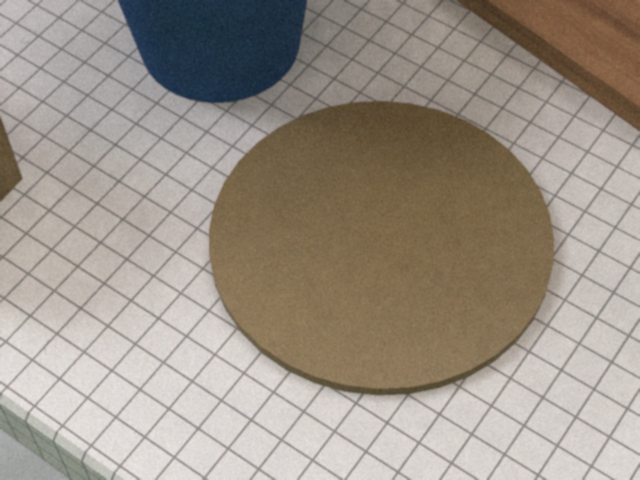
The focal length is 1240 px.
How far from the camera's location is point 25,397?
1.080ft

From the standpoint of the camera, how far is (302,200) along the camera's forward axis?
35.9cm

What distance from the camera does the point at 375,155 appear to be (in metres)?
0.367

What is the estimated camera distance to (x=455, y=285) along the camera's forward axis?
34.2 cm

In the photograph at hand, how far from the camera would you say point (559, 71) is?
38.8 cm

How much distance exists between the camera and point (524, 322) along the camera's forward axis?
33.6 cm

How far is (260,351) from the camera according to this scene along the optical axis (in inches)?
13.21

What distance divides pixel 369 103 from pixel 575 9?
0.073 meters

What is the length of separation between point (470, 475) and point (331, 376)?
0.044 meters

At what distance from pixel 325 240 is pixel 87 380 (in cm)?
7.6

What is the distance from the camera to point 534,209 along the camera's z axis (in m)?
0.356

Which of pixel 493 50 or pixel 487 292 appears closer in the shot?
pixel 487 292

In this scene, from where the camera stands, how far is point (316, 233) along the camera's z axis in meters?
0.352

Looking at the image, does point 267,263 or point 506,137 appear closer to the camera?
point 267,263

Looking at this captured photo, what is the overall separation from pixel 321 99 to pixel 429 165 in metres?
0.043

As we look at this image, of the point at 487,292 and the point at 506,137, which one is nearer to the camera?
the point at 487,292

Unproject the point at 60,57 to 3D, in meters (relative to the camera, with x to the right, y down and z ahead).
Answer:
(-0.082, -0.058, 0.396)

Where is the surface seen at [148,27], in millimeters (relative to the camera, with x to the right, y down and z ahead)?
(-49, -61, 358)

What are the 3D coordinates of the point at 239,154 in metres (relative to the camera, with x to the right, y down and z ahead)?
(-0.024, -0.026, 0.373)

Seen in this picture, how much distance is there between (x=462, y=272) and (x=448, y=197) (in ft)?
0.084

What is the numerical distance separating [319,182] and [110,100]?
74 millimetres
